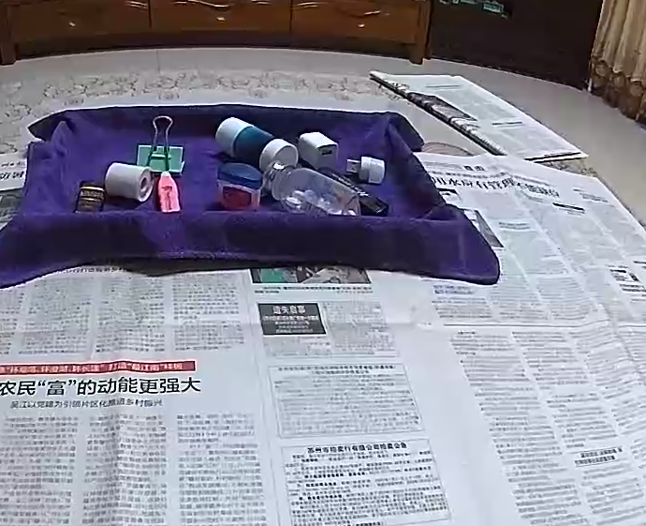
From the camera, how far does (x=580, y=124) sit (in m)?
2.324

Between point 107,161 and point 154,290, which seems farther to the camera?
point 107,161

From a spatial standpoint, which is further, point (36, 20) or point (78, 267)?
point (36, 20)

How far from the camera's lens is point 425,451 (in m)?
0.315

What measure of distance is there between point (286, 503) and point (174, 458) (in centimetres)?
6.3

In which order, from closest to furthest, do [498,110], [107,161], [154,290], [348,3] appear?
1. [154,290]
2. [107,161]
3. [498,110]
4. [348,3]

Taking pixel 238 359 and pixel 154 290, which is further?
pixel 154 290

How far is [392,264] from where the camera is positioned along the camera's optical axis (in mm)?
441

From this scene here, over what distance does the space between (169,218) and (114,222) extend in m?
0.039

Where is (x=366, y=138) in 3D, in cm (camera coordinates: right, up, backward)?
(4.9, 12.7, -58.3)

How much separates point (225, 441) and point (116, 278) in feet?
0.505

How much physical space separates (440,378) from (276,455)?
125 mm

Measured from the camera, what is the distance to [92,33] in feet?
6.650

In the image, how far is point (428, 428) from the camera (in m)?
0.329

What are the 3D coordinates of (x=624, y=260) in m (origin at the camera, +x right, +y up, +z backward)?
(0.323, 0.018, -0.550)

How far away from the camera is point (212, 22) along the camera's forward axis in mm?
2152

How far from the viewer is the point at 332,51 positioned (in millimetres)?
2353

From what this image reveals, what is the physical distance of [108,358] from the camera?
326mm

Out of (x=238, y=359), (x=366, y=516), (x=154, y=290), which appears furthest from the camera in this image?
(x=154, y=290)

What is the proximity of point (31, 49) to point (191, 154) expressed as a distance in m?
1.930

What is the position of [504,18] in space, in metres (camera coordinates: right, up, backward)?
(0.938, 1.178, -2.526)

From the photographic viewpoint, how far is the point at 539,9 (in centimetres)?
254.4

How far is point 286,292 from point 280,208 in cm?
10.4
